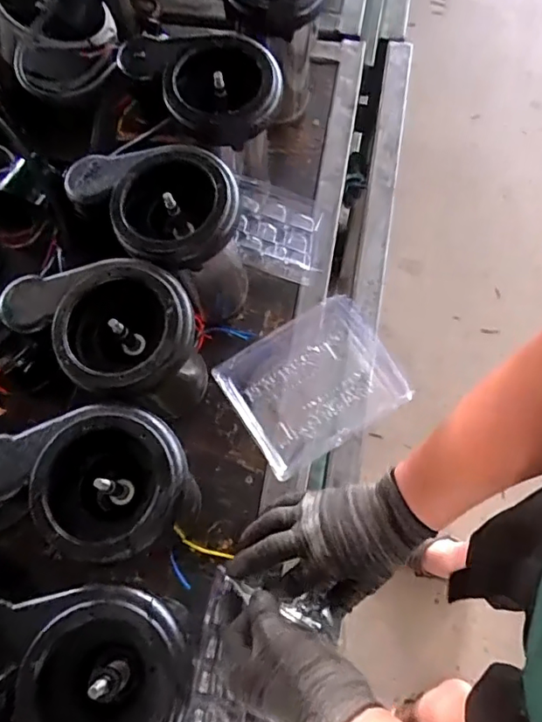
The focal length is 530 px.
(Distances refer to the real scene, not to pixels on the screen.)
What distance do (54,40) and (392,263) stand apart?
1.108 metres

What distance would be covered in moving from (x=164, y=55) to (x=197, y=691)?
631 millimetres

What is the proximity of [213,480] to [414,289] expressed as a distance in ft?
3.626

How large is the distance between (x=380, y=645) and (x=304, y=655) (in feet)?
3.186

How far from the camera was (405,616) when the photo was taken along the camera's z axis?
4.108 ft

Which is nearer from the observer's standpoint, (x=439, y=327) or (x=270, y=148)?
(x=270, y=148)

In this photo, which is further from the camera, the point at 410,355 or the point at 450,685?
the point at 410,355

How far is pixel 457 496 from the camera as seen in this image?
18.09 inches

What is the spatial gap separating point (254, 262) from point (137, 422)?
0.297 metres

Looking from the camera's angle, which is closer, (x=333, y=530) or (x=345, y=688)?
(x=345, y=688)

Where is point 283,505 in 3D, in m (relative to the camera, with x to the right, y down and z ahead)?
(0.013, 0.146, 0.538)

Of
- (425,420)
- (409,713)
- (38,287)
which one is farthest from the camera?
(425,420)

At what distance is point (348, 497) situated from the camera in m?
0.524

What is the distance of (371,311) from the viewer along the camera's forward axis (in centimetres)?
64.7

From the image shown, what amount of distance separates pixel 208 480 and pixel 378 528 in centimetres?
19.8

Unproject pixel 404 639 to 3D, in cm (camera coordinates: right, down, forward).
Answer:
(30.9, 64.5, 123.9)

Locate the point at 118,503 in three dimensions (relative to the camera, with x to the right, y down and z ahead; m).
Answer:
(-0.129, 0.121, 0.452)

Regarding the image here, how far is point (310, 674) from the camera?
1.303 ft

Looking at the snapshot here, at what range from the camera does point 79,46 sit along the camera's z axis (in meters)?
0.621

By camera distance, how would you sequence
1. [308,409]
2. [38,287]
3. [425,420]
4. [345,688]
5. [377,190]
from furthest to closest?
[425,420] → [377,190] → [308,409] → [38,287] → [345,688]

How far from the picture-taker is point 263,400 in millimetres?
610

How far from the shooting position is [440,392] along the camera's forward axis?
1488 mm

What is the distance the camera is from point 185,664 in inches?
15.05
